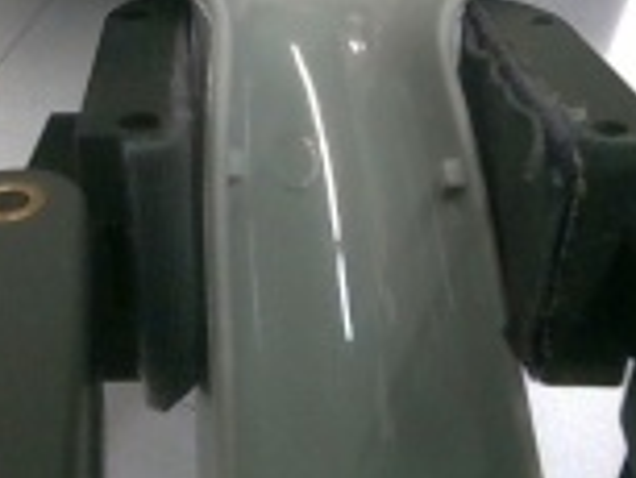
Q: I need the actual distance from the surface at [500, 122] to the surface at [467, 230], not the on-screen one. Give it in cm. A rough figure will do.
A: 1 centimeter
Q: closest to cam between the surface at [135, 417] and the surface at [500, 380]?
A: the surface at [500, 380]
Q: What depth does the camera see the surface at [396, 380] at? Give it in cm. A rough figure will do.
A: 9 centimeters
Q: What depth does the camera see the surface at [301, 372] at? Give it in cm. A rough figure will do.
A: 8 centimeters
